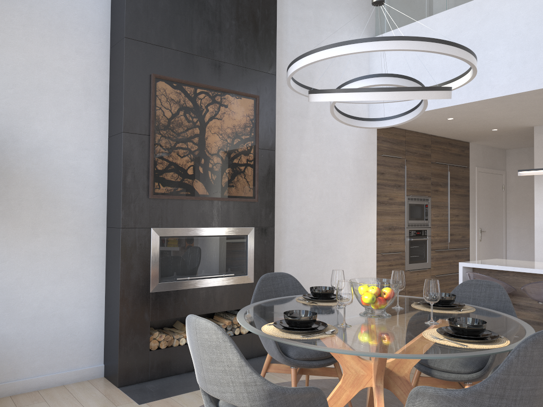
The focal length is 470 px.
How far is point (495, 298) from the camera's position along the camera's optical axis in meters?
3.02

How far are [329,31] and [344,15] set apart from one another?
0.37 metres

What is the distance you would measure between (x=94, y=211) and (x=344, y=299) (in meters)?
2.36

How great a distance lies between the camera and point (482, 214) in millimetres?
7562

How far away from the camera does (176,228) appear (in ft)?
12.7

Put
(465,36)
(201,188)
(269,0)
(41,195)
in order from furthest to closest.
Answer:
1. (465,36)
2. (269,0)
3. (201,188)
4. (41,195)

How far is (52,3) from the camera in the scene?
3.60 m

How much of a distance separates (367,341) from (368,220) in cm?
393

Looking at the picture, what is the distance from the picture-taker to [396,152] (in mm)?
6207

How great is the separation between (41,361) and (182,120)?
2149 mm

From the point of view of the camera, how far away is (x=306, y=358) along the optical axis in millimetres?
2905

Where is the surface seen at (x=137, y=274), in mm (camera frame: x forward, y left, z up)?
(3651, 1040, -550)

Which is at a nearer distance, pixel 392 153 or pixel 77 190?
pixel 77 190

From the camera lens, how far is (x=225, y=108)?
4.15 meters

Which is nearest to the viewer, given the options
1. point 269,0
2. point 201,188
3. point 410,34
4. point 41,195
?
point 41,195

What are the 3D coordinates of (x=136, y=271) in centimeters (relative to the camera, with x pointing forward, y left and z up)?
(365, 105, -53)

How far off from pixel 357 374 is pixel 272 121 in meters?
2.66

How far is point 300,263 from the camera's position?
202 inches

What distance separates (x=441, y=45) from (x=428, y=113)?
3.43 meters

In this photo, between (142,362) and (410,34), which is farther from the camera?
(410,34)

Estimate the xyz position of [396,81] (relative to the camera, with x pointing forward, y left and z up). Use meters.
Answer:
(2.33, -0.62, 0.61)

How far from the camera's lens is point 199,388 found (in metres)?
3.54
